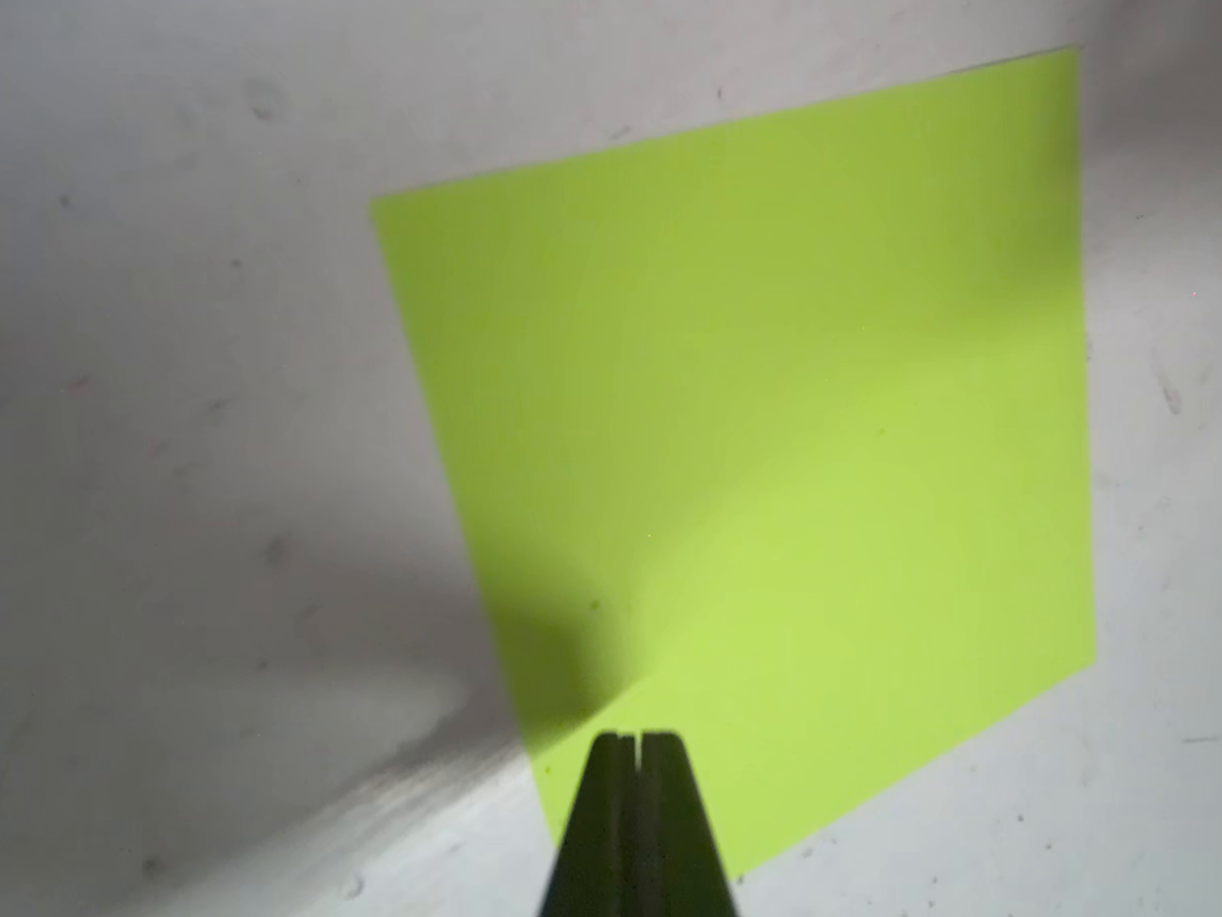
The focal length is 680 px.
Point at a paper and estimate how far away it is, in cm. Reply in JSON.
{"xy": [745, 332], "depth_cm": 10.1}
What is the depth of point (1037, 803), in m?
0.148
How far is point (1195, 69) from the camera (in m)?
0.125
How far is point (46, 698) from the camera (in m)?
0.078
